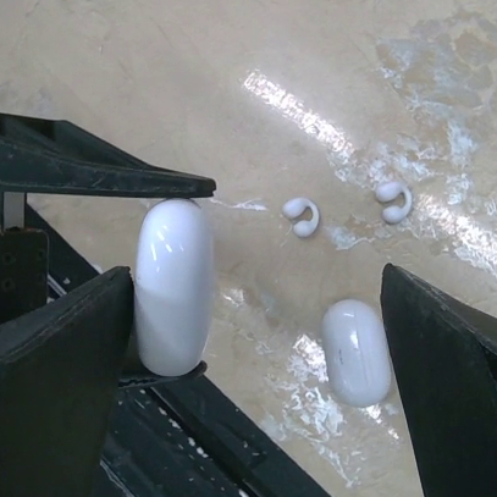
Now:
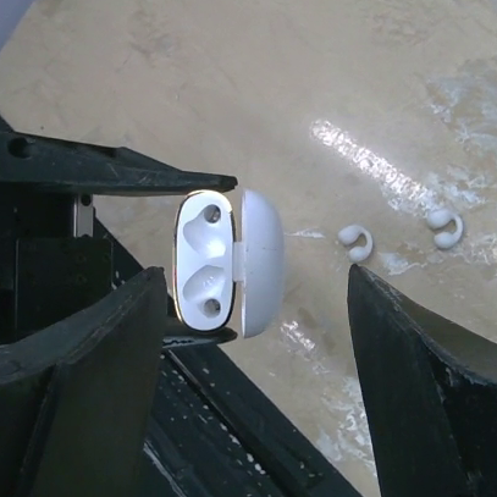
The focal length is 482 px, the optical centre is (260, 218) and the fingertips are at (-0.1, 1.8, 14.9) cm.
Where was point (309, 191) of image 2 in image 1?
[251, 159]
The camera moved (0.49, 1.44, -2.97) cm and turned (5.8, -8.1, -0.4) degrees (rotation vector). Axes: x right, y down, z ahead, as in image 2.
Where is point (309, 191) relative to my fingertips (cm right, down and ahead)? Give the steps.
In image 1: (251, 159)
Lens distortion: small
Without the rotation = (251, 159) rotated by (-5.8, 8.1, 0.4) degrees = (320, 208)
Shift in y = 208 − 191 = 17 px
Pixels from centre = 208 − 218 = -10 px
Depth = (focal length × move down − pixels from centre × move ahead) / shift = (482 × 1.44 − (-10) × (-2.97)) / 17 = (694.08 − 29.7) / 17 = 664.38 / 17 = 39.1 cm
Right of the camera = (x − centre x) × depth / focal length = (309 − 260) × 39.1 / 482 = 4.0 cm
Down from the camera = (y − centre y) × depth / focal length = (191 − 218) × 39.1 / 482 = -2.2 cm
Offset = (right, down, depth) − fingertips = (4.0, -2.2, 39.1) − (-0.1, 1.8, 14.9) = (4.1, -4.0, 24.2) cm
Between the fingers? no
